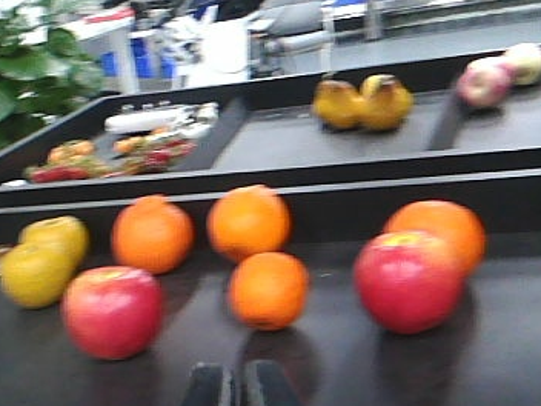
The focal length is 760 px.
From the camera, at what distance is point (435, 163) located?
39.99 inches

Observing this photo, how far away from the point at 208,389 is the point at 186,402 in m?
0.01

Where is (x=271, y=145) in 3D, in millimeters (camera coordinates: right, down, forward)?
(0, -111, 1476)

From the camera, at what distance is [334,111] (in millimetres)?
1489

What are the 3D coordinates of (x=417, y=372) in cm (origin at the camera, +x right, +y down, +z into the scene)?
(12.5, 14.6, 65.5)

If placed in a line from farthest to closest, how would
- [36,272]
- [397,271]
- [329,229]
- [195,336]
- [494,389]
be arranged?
[329,229] → [36,272] → [195,336] → [397,271] → [494,389]

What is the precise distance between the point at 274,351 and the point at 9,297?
400mm

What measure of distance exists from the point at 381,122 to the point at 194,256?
0.58 meters

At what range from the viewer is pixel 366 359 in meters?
0.69

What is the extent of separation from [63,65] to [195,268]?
5.913 ft

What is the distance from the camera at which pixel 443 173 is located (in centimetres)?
101.7

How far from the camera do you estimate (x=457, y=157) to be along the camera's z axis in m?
1.01

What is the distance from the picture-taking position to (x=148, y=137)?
61.20 inches

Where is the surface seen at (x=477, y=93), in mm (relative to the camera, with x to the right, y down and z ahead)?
(380, -202, 1439)

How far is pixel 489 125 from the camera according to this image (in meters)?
1.37

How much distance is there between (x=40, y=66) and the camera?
246.3cm

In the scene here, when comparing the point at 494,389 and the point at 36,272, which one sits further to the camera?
the point at 36,272

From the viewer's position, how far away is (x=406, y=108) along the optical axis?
146.1 centimetres

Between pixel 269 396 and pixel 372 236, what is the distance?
2.818 ft

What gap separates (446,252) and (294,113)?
3.405ft

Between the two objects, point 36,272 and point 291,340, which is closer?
point 291,340

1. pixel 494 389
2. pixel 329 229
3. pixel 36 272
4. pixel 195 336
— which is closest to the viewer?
pixel 494 389
